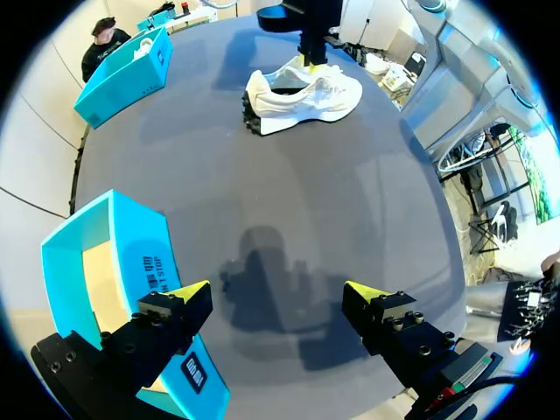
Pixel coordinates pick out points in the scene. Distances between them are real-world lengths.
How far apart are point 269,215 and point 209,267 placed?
0.430 feet

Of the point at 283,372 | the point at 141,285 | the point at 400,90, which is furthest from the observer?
the point at 400,90

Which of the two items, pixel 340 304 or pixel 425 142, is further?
pixel 425 142

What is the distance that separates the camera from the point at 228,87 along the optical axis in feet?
1.225

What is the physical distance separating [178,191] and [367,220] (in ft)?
1.146

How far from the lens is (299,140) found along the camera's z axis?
1.123ft

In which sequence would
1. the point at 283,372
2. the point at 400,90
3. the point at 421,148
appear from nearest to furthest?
the point at 283,372, the point at 421,148, the point at 400,90

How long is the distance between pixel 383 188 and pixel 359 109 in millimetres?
217

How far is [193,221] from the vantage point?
0.958 ft

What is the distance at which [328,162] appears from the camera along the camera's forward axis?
0.335 m

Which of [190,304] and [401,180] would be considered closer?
[190,304]

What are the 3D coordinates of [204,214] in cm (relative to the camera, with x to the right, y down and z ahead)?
(-12.5, 0.1, 29.6)

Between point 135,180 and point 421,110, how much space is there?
100.1 cm

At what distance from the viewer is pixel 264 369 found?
23.9 centimetres

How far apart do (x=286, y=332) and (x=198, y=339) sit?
149 millimetres

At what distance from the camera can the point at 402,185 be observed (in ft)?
1.107

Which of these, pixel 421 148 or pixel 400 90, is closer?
pixel 421 148

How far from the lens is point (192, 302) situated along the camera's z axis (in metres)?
0.079

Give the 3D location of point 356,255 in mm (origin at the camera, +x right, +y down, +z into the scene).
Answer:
(136, 71, 297)

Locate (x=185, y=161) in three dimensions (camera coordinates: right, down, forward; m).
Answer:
(-0.179, -0.103, 0.318)

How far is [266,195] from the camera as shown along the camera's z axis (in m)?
0.311

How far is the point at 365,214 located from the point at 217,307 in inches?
11.98

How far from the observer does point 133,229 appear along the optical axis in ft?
0.602
